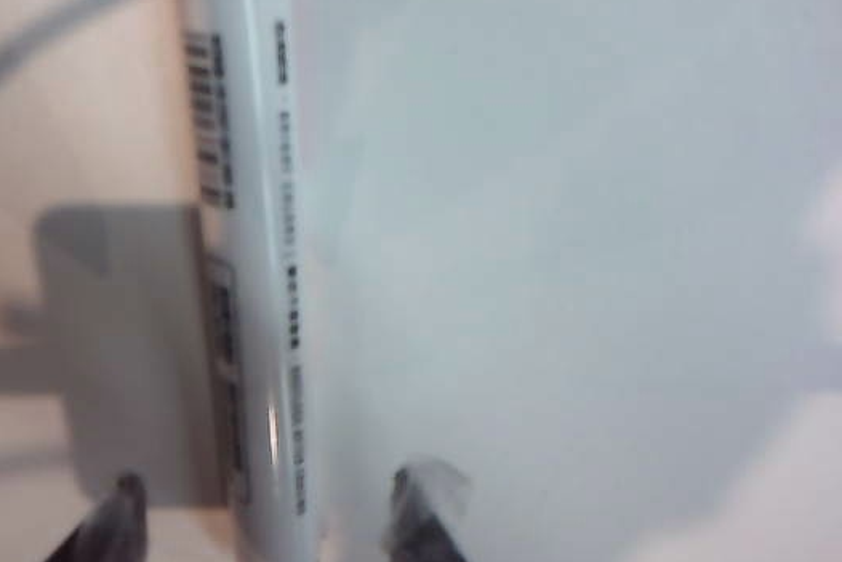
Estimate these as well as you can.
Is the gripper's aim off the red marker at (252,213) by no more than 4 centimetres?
yep
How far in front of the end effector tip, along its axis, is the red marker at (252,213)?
about 2.9 centimetres
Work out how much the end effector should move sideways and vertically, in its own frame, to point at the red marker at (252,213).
left 0.5 centimetres / up 2.2 centimetres
